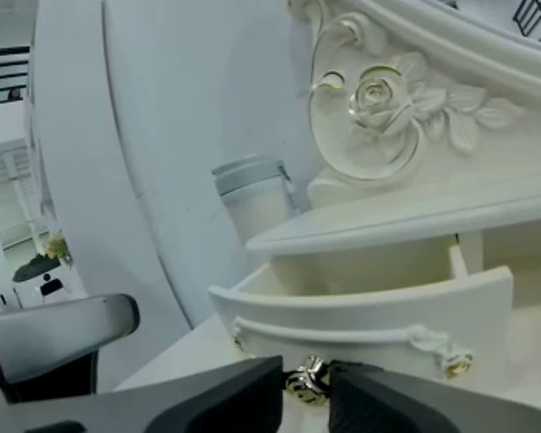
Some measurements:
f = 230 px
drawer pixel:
[351, 306]
